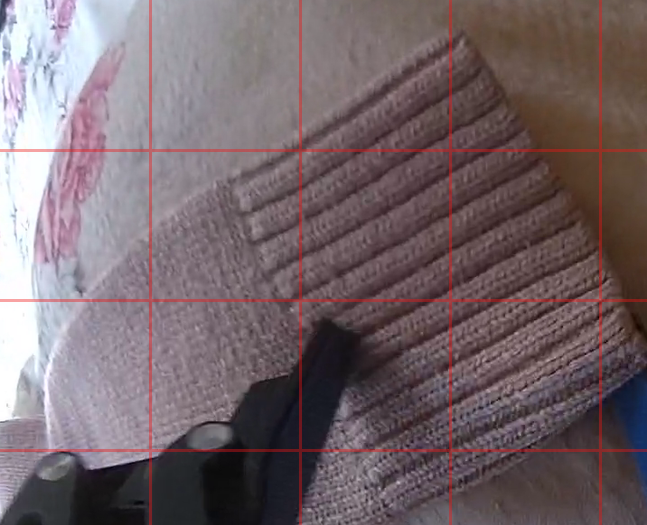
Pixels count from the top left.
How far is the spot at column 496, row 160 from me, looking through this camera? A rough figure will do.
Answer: 110 millimetres
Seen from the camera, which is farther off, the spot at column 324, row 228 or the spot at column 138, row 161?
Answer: the spot at column 138, row 161
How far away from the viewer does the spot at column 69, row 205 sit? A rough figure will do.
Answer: 218 millimetres
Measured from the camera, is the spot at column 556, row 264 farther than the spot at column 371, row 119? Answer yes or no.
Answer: no
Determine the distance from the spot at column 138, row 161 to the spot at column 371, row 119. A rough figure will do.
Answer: 93 millimetres
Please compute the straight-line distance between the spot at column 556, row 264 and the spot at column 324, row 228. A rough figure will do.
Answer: 53 millimetres
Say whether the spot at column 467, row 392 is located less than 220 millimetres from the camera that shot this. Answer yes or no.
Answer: yes
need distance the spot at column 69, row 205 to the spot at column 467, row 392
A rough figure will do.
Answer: 180 millimetres
